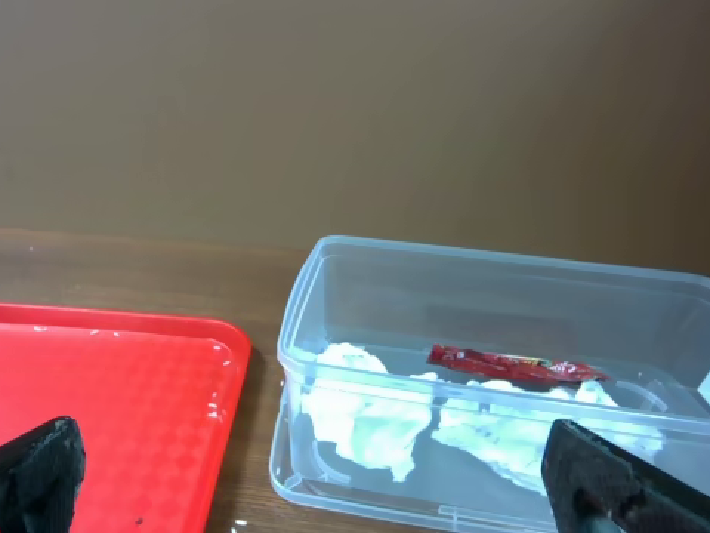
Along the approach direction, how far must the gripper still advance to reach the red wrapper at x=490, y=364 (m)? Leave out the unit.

0.249

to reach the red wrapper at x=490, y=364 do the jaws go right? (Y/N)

Y.

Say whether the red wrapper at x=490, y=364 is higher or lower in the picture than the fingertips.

Higher.

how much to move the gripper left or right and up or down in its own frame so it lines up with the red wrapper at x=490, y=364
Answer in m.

0.141 right, 0.164 down

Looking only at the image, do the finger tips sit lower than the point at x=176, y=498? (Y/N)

N.

